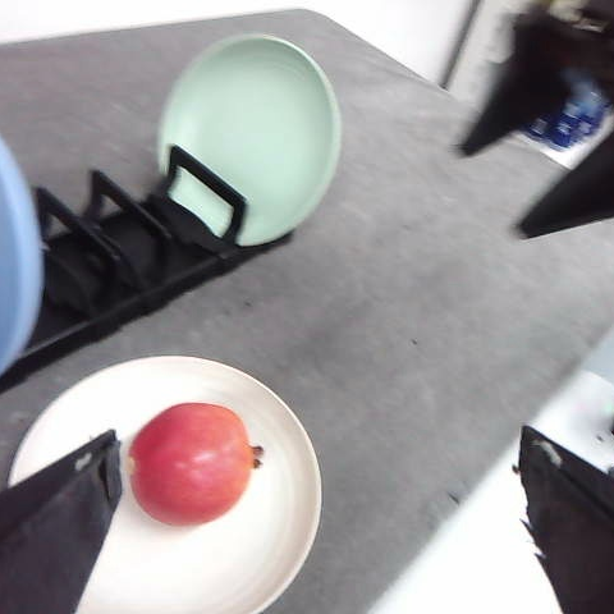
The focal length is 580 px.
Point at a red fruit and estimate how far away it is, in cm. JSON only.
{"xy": [192, 457], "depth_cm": 35.8}
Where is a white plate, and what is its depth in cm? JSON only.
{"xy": [225, 566], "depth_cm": 38.7}
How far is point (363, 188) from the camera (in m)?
0.75
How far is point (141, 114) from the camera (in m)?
0.74
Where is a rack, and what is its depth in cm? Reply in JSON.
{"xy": [118, 265], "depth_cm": 46.0}
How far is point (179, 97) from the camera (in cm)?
60.8
